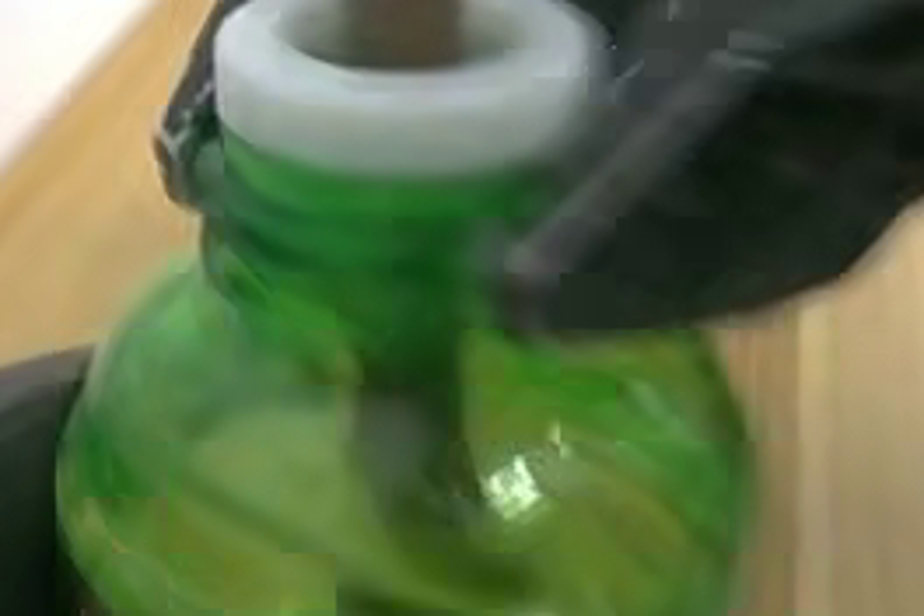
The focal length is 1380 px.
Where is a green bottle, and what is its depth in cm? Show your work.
Pixel: (267, 474)
Edge pixels: (61, 460), (747, 460)
Apparent size = 747 − 61 = 686 px
Actual size ≈ 4.2 cm
Distance = focal length × actual size ÷ apparent size = 1380 × 4.2 ÷ 686 = 8.4 cm
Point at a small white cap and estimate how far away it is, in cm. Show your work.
Pixel: (498, 113)
Edge pixels: (215, 78), (600, 78)
Apparent size = 600 − 215 = 385 px
Actual size ≈ 2.2 cm
Distance = focal length × actual size ÷ apparent size = 1380 × 2.2 ÷ 385 = 7.9 cm
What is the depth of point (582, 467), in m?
0.081
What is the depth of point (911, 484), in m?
0.345
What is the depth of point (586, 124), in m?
0.081
